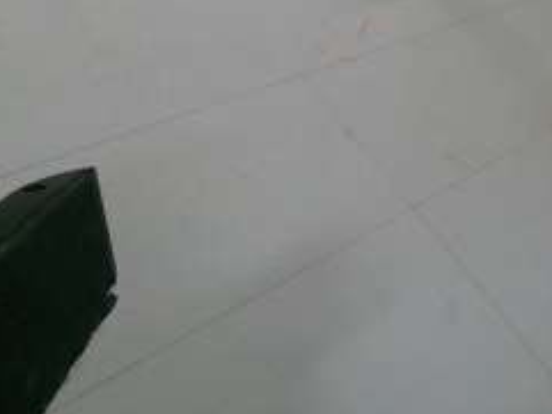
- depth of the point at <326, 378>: 18 cm
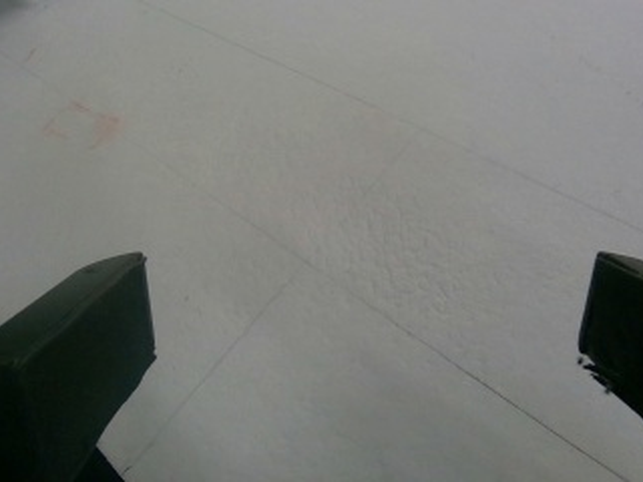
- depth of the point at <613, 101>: 22 cm
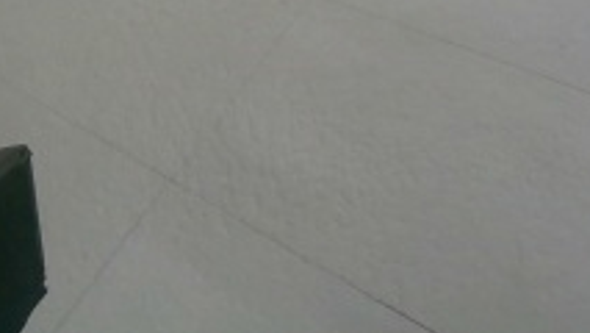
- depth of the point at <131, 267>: 19 cm
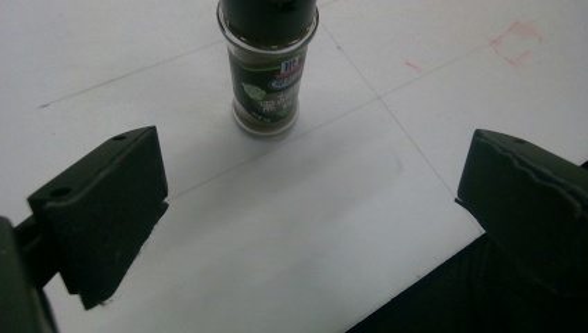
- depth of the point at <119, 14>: 22 cm
